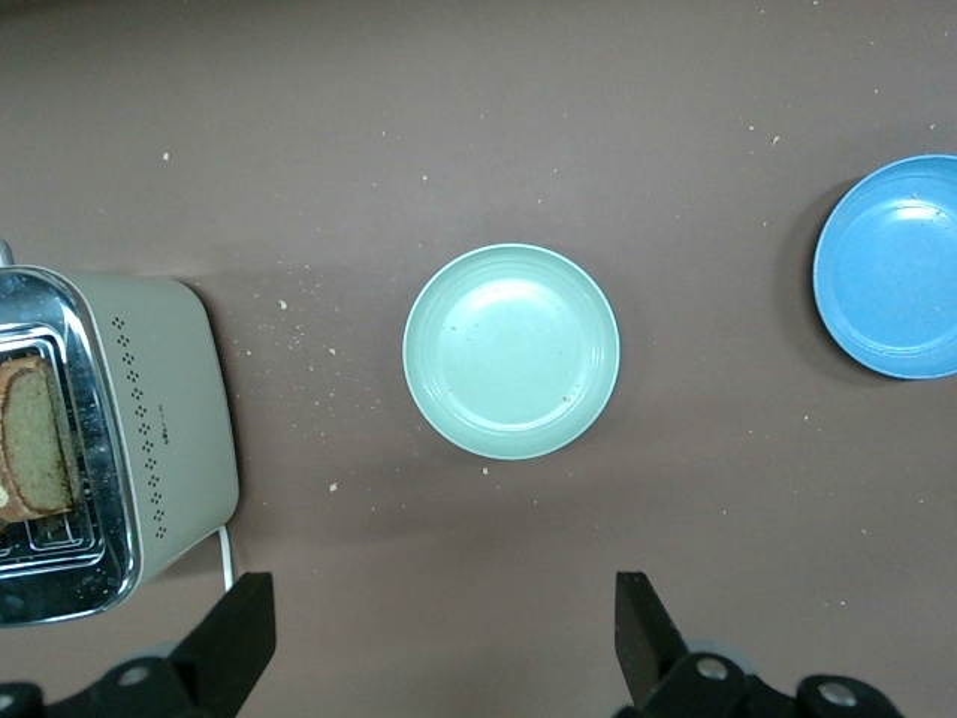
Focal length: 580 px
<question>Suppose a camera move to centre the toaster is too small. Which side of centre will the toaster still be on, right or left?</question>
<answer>left</answer>
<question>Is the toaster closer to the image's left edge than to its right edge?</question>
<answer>yes</answer>
